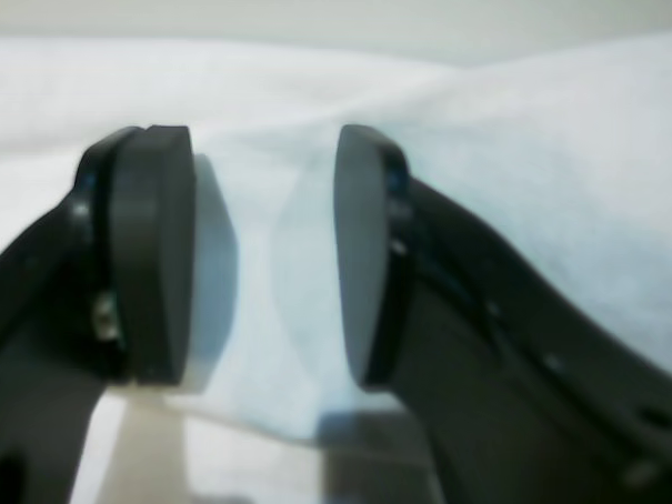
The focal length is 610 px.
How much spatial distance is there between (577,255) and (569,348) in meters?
0.067

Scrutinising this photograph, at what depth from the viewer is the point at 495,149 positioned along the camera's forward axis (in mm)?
129

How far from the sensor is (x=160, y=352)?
0.312ft

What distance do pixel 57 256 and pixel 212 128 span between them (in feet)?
0.200

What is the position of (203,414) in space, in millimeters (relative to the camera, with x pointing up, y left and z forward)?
(-34, 29, 132)

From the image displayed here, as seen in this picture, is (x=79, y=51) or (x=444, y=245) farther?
(x=79, y=51)

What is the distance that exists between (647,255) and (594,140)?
2.5cm

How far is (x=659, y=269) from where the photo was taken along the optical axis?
0.128 metres

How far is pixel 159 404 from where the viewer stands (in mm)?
134

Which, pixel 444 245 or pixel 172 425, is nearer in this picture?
pixel 444 245

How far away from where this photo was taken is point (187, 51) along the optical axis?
13.5 cm

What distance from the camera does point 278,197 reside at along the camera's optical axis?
133 millimetres

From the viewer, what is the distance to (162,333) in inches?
3.67

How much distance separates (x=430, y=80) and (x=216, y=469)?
0.095 metres

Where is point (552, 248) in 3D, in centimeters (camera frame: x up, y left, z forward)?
(0.1, -4.5, 13.1)

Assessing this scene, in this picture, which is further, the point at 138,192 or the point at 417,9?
the point at 417,9

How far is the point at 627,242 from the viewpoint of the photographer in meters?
0.127

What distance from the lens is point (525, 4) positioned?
128 mm

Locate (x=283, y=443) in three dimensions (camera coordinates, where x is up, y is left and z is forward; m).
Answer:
(-0.040, 0.011, 0.131)

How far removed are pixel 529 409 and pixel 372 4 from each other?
0.320ft
